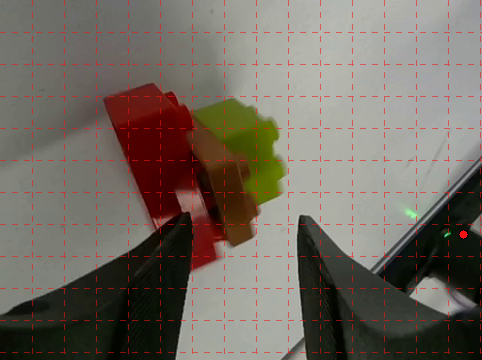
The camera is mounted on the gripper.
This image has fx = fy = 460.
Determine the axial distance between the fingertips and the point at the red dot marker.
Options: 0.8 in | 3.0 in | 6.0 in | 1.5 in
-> 6.0 in
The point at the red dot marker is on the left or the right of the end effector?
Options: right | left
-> right
